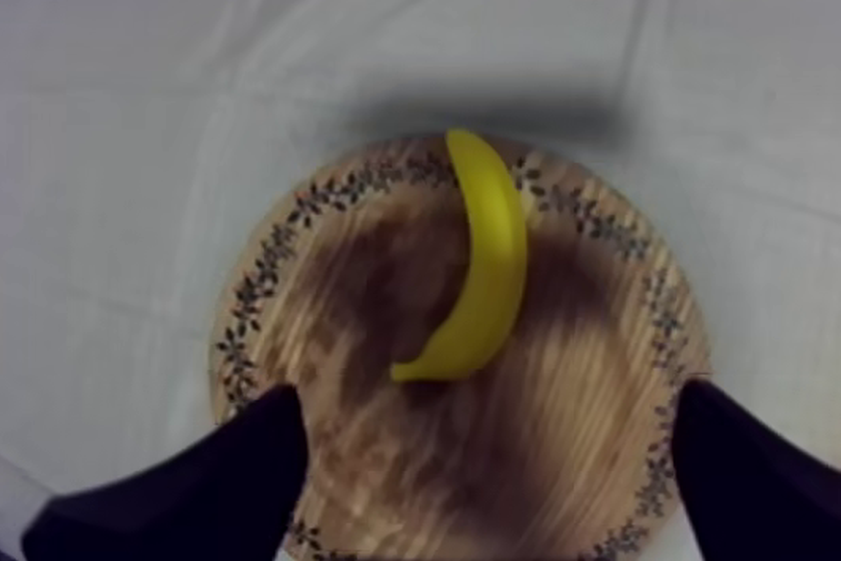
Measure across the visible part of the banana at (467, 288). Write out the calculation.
Real size ≈ 12.8 cm
Opposite edges: (446, 379), (498, 155)
Size in pixels = √((498 - 446)² + (379 - 155)²) = 230 px
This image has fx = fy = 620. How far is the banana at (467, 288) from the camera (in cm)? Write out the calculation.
Depth = focal length × real size / size in pixels = 620 × 12.8 / 230 = 34.5 cm
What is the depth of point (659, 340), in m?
0.344
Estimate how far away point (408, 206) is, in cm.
35.5
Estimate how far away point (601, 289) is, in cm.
34.9
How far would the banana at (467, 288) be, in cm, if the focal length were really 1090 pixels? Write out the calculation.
Depth = focal length × real size / size in pixels = 1090 × 12.8 / 230 = 60.7 cm
